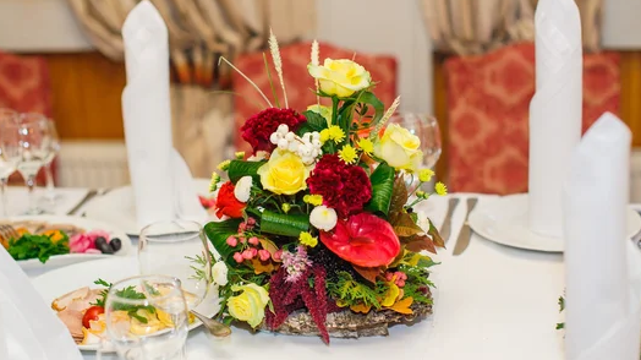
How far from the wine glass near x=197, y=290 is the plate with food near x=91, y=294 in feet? 0.7ft
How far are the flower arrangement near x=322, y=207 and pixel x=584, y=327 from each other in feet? 1.2ft
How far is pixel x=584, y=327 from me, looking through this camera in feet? 4.7ft
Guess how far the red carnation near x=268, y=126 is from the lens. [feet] 5.5ft
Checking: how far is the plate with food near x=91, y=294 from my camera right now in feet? 5.7ft
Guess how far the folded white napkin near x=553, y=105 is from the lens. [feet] 6.3ft
